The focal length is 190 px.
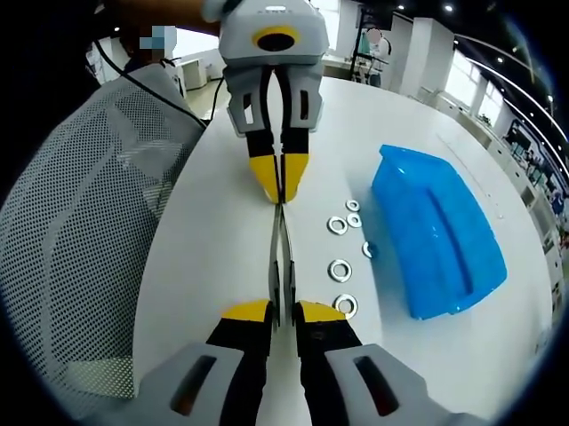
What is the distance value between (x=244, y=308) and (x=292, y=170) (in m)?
0.113

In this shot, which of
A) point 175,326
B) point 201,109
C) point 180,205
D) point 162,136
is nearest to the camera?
point 175,326

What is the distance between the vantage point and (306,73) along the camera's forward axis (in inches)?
4.76

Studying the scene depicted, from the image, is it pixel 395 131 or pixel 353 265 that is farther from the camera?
pixel 395 131

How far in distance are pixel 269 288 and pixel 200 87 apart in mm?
4490

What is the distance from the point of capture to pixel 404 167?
0.585ft

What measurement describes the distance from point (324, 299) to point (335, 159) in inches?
6.84

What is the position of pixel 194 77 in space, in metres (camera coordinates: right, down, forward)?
(-1.915, -2.918, 2.777)

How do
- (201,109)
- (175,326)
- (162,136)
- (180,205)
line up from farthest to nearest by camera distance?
(201,109), (162,136), (180,205), (175,326)

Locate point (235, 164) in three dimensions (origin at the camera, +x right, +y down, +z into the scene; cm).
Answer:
(-6.1, -6.3, 21.3)

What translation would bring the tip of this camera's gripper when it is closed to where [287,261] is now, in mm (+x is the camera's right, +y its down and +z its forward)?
(-3, -27, 18)

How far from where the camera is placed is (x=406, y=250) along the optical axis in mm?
132

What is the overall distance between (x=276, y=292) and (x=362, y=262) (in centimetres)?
7.4

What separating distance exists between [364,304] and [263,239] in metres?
0.097

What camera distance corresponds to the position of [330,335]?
0.067 metres

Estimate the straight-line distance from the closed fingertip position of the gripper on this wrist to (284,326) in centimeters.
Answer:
1.9

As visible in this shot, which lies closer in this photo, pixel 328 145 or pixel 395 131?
pixel 328 145

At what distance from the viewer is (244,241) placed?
15.2cm

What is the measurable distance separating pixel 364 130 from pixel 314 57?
0.233m

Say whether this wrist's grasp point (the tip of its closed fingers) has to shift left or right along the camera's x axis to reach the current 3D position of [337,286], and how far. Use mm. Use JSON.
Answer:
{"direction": "right", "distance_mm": 35}

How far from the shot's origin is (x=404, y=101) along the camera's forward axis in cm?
55.8

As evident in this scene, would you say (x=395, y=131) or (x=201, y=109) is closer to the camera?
(x=395, y=131)

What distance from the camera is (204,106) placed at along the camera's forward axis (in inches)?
89.74

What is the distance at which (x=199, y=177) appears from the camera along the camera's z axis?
19.6 cm

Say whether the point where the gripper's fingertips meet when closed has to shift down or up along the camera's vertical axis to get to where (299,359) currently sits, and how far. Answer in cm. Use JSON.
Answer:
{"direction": "down", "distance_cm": 3.3}

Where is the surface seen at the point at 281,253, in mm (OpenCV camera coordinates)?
(-4, 29, 147)

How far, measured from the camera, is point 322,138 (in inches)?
10.26
